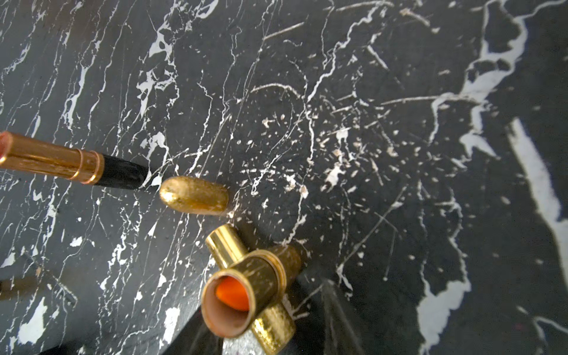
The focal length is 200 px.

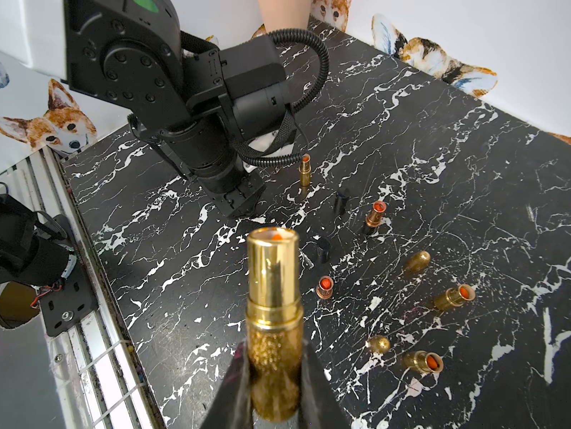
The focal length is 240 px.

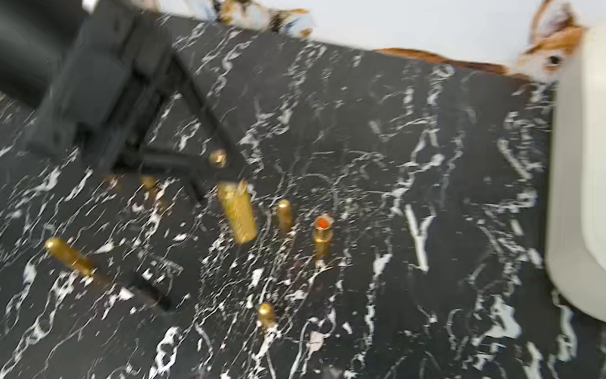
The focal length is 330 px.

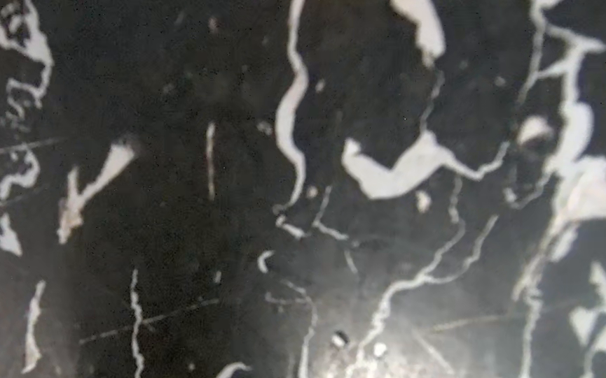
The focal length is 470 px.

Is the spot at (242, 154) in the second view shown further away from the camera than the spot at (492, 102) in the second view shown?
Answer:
no
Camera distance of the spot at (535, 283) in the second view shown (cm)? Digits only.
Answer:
31.6
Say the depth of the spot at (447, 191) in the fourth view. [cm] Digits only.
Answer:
8.6
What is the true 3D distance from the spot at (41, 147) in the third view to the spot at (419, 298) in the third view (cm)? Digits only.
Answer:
35.2
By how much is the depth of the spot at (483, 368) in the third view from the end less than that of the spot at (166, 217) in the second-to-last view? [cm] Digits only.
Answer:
13.9
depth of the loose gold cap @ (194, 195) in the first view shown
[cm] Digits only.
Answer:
9.7
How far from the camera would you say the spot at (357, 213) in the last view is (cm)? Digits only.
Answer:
8.3
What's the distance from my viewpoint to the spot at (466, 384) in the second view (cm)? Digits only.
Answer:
27.5
